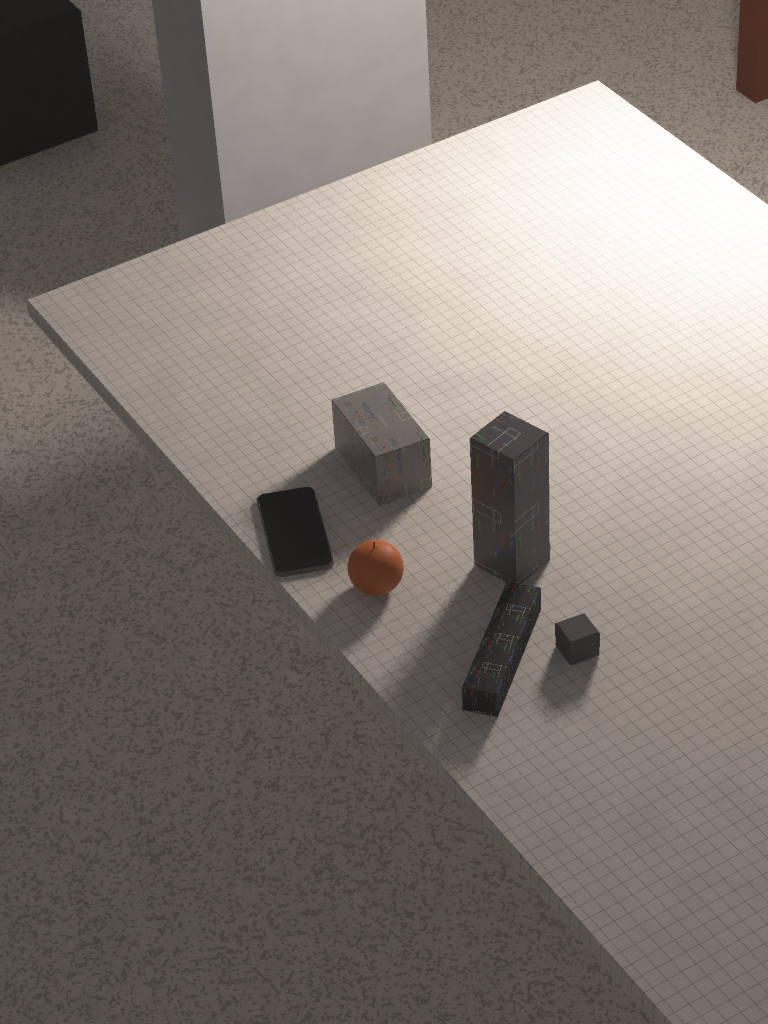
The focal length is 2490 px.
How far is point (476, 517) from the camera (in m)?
3.006
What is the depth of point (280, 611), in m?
3.936
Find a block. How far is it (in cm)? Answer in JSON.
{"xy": [577, 639], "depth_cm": 290.2}
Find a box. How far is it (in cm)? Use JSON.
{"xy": [510, 498], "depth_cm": 293.9}
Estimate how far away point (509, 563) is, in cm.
301.0
